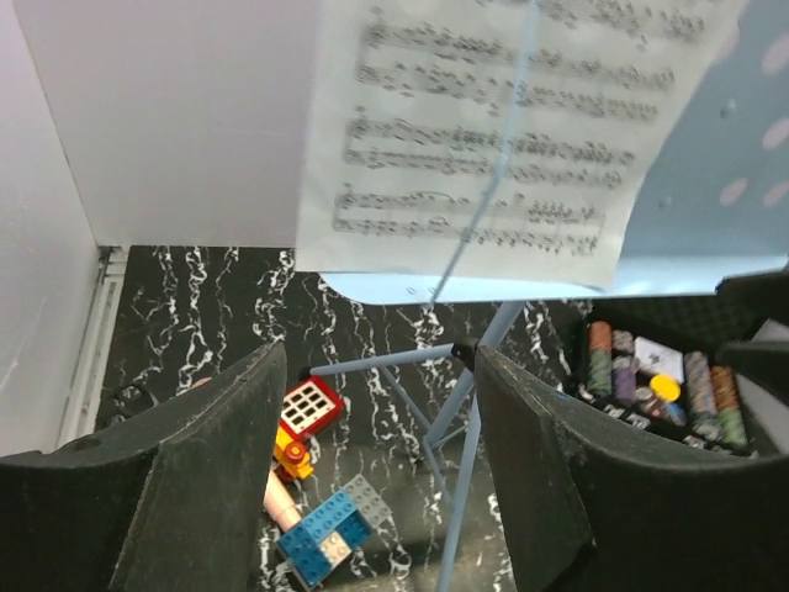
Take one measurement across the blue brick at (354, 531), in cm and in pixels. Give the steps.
Physical size ≈ 3.6 cm
Edges: (345, 518), (363, 542)
Apparent size = √((363 − 345)² + (542 − 518)²) = 30 px
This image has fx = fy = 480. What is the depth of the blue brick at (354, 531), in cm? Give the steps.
Depth = focal length × physical size / apparent size = 480 × 3.6 / 30 = 57.6 cm
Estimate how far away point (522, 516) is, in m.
0.100
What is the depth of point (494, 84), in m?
0.238
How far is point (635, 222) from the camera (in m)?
0.329
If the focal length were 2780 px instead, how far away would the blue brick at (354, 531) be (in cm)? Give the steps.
Depth = focal length × physical size / apparent size = 2780 × 3.6 / 30 = 333.6 cm
